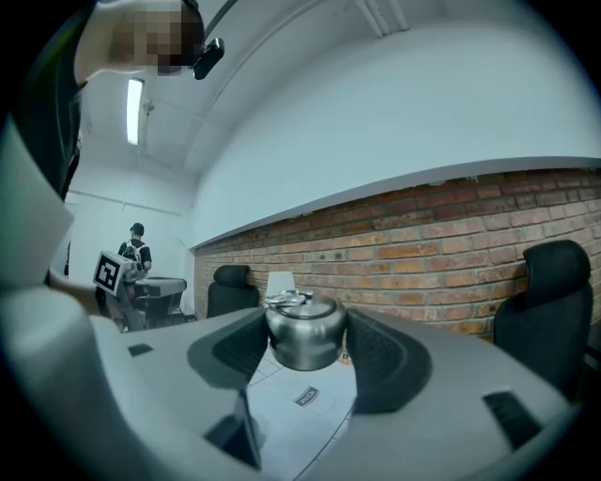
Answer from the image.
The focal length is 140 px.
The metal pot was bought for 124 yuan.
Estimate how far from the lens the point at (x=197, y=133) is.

1749 millimeters

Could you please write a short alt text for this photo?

Fisheye view of a gripper around a shiny metal pot in a room with a brick wall.

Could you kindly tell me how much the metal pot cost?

124 yuan

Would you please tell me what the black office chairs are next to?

The black office chairs are next to the brick wall.

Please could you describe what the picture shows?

A wide-angle camera view shows gripper jaws on either side of a silver metal pot on a white surface, with black chairs, a brick wall and people in the room.

